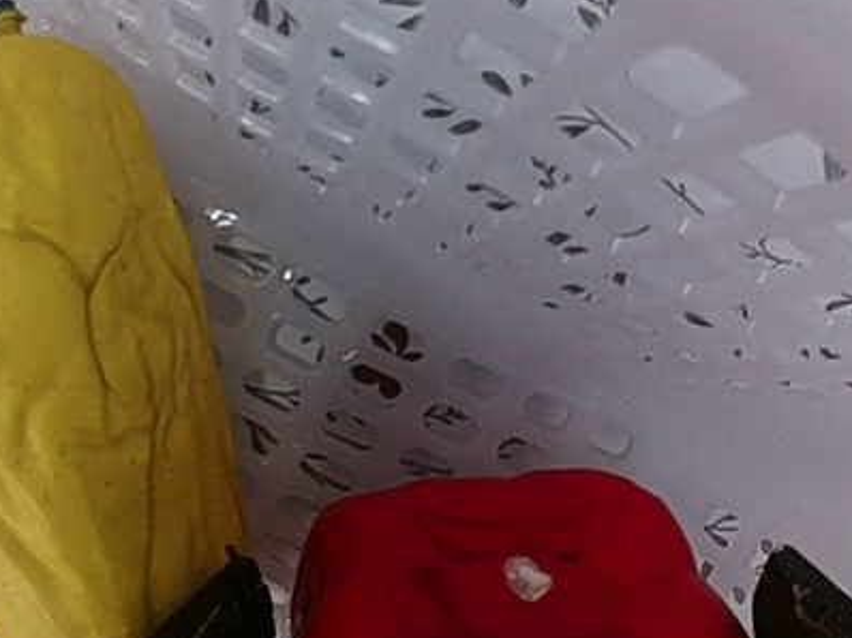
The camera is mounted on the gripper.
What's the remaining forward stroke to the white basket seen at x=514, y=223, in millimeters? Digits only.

62

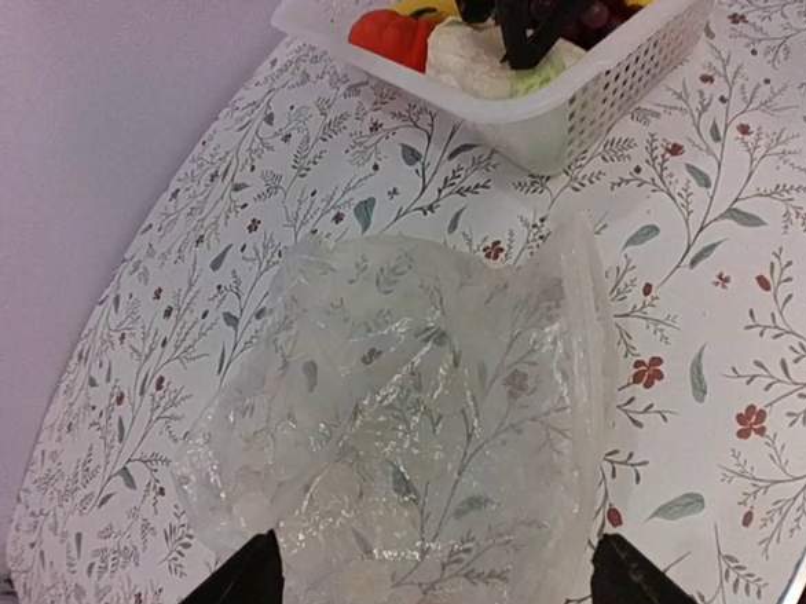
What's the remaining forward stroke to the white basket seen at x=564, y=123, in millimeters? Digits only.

197

